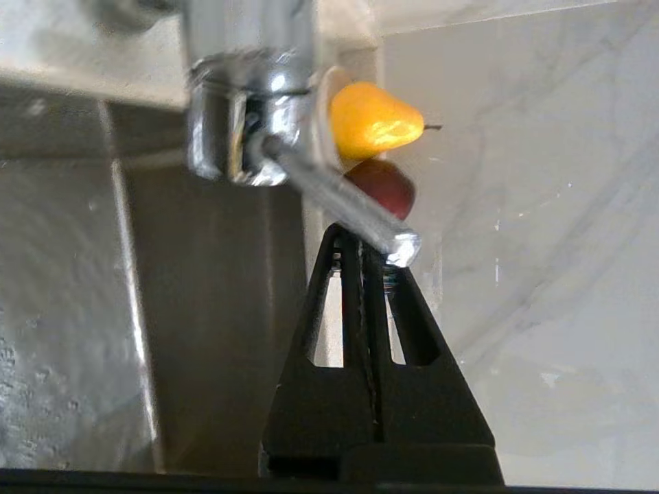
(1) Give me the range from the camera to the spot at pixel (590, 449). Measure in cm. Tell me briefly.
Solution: The distance between the lens and the spot at pixel (590, 449) is 54.1 centimetres.
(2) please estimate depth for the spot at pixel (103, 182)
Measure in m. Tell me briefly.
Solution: The range from the camera to the spot at pixel (103, 182) is 0.448 metres.
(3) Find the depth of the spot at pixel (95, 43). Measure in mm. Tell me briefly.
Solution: The spot at pixel (95, 43) is at a depth of 195 millimetres.
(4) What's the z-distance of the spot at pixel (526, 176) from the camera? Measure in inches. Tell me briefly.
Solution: From the viewpoint of this photo, the spot at pixel (526, 176) is 20.9 inches away.
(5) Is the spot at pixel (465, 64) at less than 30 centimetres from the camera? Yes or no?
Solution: no
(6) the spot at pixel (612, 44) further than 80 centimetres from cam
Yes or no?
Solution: no
